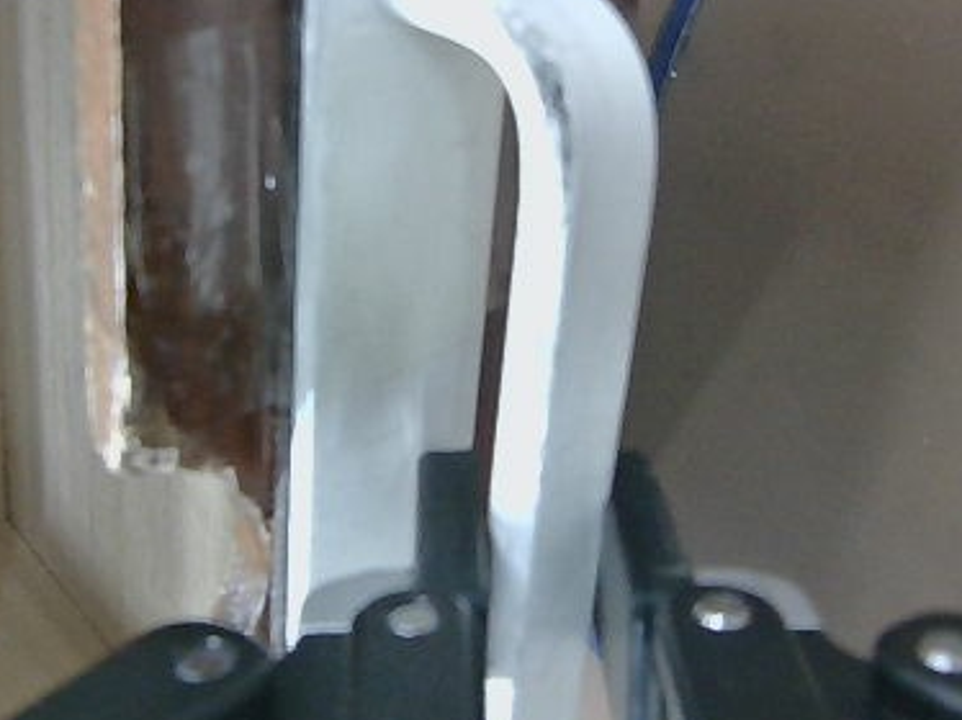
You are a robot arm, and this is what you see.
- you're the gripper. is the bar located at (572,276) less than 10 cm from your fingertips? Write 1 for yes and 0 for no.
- 1
